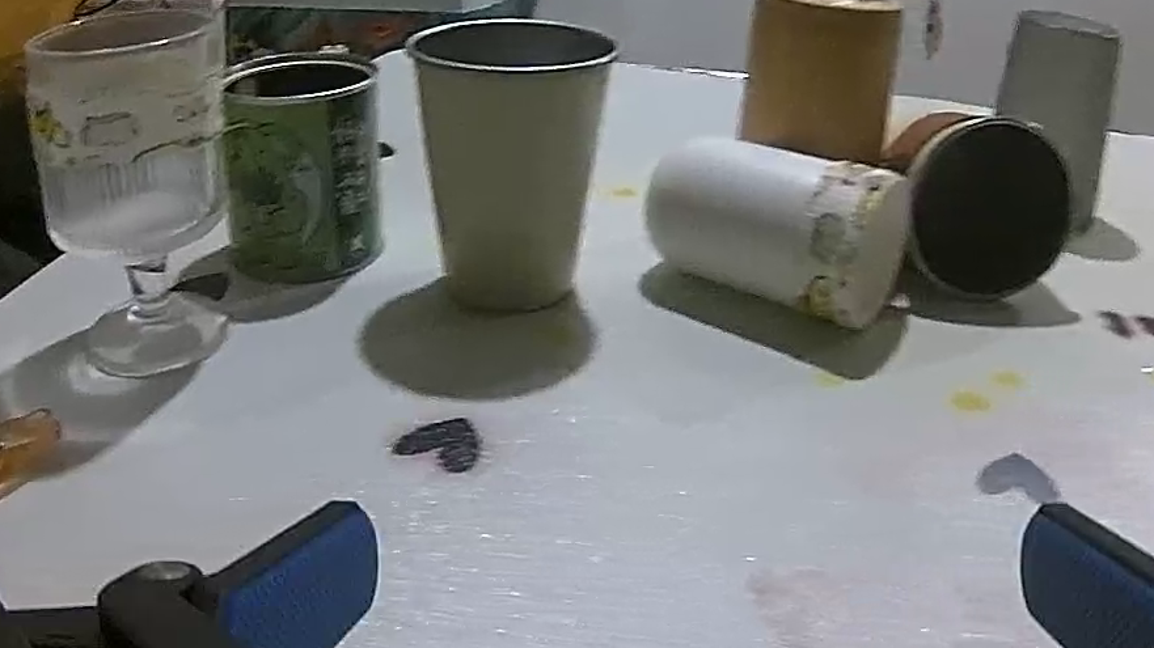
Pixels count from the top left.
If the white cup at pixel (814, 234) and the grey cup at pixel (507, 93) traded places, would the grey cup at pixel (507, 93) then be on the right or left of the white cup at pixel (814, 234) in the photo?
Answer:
right
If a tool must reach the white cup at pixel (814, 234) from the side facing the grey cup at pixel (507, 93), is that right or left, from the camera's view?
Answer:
left
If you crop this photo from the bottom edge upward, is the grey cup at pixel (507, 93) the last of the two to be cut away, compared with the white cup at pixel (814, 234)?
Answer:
yes
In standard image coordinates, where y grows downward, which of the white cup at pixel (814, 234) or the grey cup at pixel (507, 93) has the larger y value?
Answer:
the white cup
